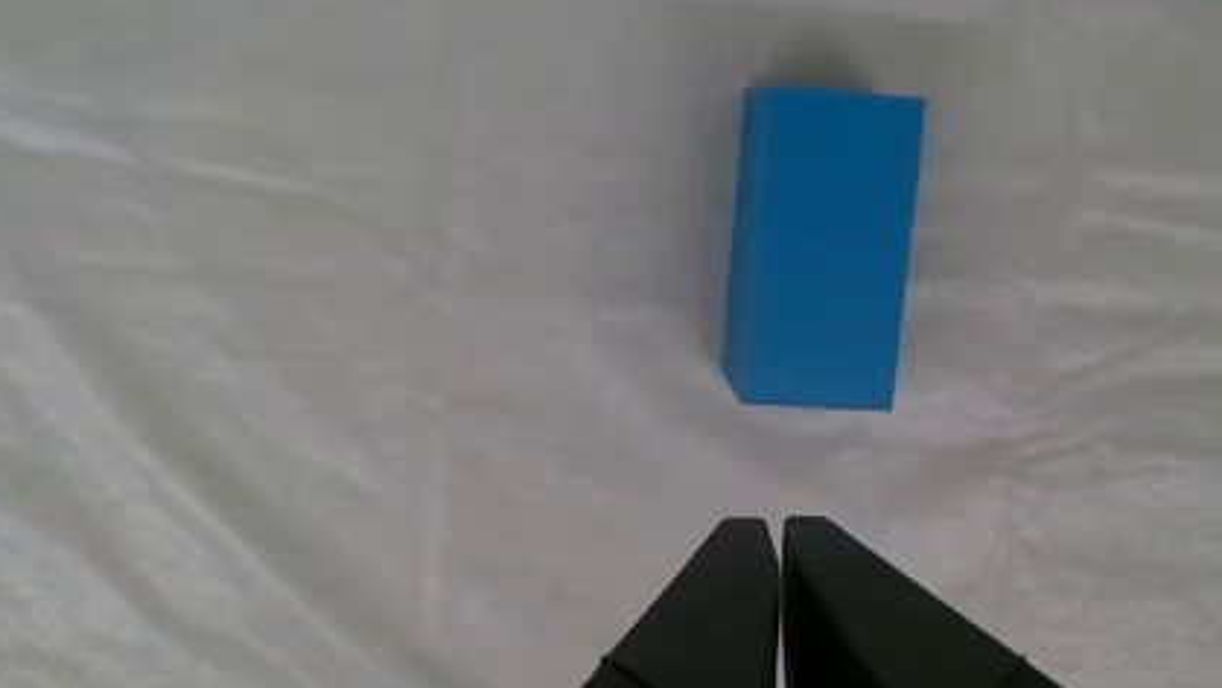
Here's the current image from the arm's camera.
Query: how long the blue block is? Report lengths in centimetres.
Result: Looks like 7.9 centimetres.
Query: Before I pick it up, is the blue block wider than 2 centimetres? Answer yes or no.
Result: yes
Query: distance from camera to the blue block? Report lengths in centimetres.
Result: 28.3 centimetres.
